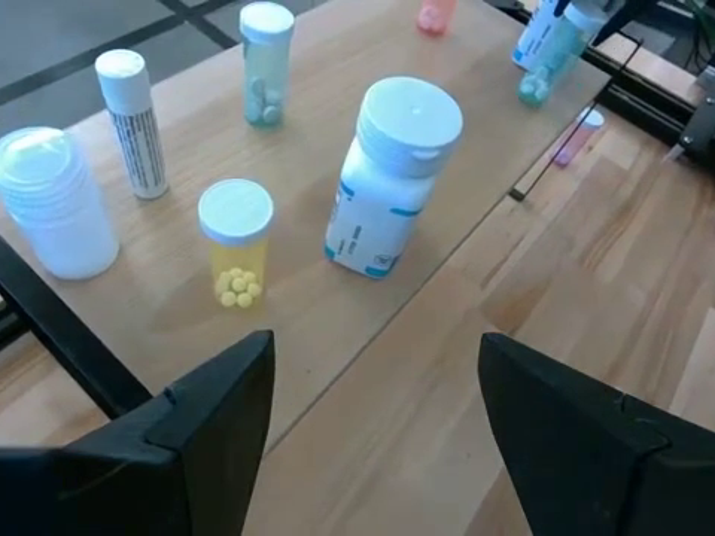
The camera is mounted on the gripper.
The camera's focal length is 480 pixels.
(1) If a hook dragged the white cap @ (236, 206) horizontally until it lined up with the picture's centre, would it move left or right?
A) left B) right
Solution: B
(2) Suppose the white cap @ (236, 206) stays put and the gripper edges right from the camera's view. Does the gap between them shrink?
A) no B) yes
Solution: A
